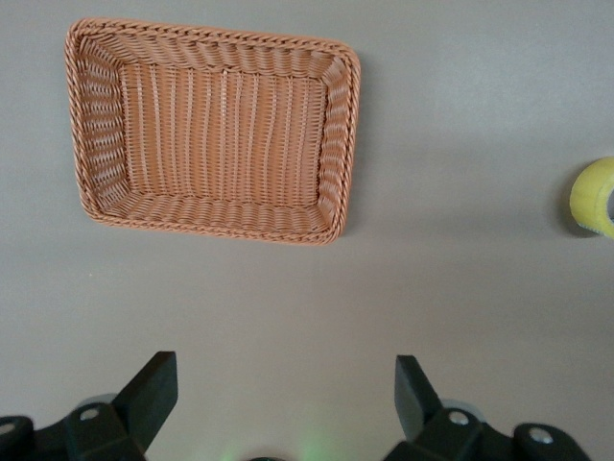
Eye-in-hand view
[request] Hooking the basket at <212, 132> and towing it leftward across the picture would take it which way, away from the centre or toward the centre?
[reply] away from the centre
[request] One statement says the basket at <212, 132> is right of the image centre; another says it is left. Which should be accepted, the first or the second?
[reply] the second
